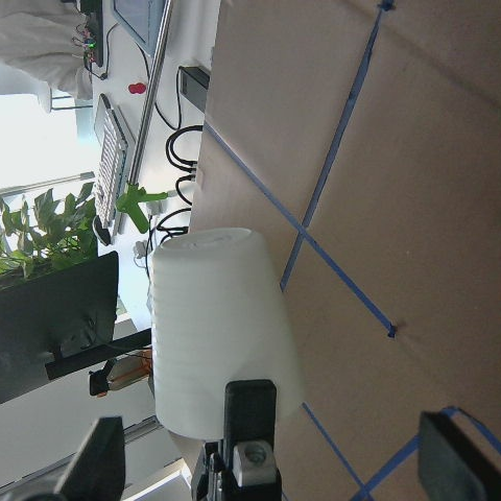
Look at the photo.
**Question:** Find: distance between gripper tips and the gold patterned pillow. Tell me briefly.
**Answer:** There isn't a gold patterned pillow in this view.

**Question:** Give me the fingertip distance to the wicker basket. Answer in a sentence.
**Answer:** I'd need a view that shows the wicker basket, and this one doesn't.

**Question:** Find the cup and give the pixel.
**Answer:** (215, 325)

